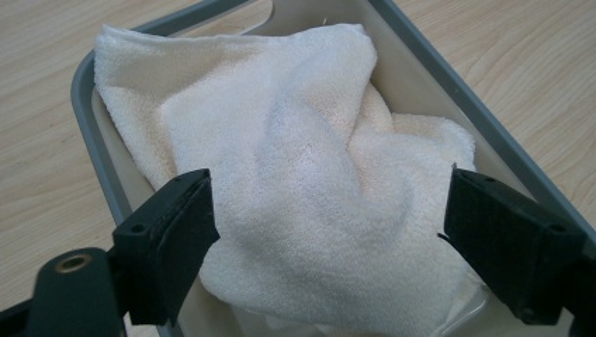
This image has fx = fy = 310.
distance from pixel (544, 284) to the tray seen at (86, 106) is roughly 21 cm
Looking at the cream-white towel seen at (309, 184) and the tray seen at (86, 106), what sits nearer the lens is the cream-white towel.
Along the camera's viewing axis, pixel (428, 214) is 14 cm out.
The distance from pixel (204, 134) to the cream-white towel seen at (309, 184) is 7 cm.
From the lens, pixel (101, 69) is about 17 cm away.
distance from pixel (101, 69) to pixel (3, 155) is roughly 17 cm
